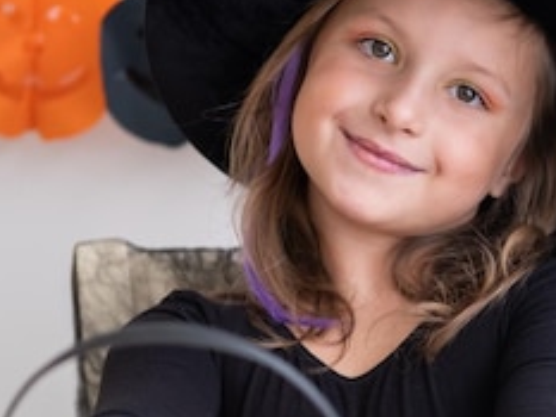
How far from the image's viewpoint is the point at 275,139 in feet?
4.15

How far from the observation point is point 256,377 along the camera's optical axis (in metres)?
1.18

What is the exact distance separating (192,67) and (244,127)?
0.21ft

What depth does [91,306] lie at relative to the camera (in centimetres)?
135

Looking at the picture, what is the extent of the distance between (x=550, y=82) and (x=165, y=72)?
0.99 ft

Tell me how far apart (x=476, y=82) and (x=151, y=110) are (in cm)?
57

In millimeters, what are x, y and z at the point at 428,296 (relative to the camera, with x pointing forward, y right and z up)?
(1196, 113, -66)

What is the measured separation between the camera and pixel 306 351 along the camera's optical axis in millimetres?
1190

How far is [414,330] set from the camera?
1.17 m

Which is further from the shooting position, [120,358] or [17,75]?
[17,75]

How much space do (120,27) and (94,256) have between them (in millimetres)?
337

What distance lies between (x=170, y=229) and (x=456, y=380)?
617 mm

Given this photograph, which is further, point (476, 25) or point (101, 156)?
point (101, 156)

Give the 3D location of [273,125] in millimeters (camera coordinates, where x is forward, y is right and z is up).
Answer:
(1263, -4, 66)

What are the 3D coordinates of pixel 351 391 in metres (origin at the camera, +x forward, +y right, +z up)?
(1.16, 0.05, -0.13)

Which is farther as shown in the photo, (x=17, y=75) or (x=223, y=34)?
(x=17, y=75)

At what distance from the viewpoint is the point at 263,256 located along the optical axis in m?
1.25

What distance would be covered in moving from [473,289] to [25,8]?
0.67 meters

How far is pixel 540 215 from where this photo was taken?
1218 mm

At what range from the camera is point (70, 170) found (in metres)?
1.71

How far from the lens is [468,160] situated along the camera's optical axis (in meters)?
1.13
